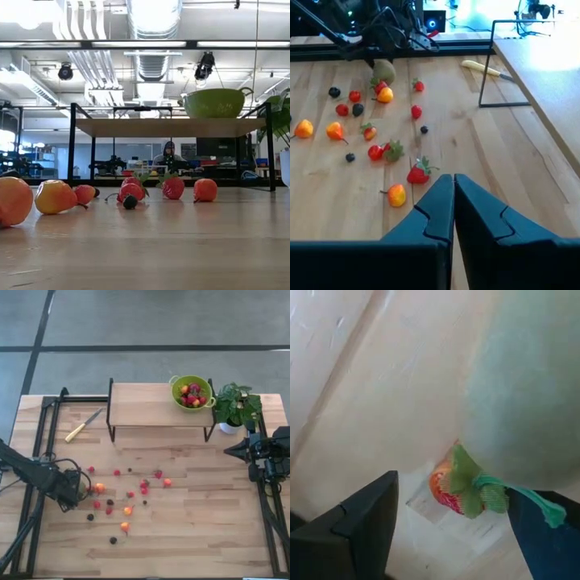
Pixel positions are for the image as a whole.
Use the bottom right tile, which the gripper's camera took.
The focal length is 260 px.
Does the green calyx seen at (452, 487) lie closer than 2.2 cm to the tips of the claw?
Yes.

